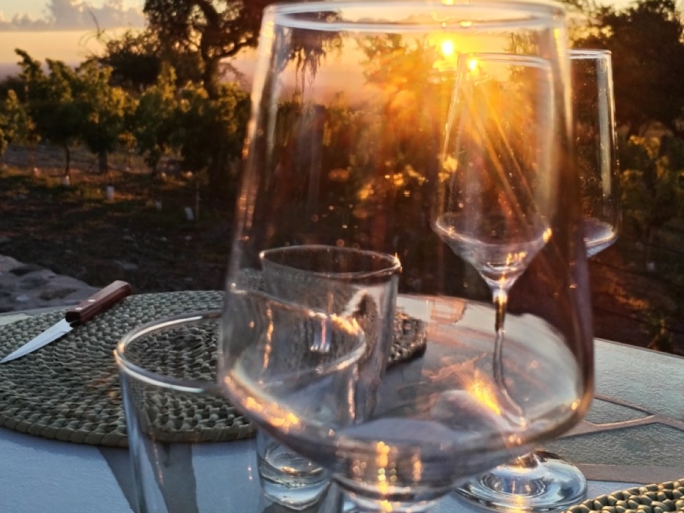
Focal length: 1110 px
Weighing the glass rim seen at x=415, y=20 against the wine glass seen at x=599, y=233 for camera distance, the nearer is the glass rim.
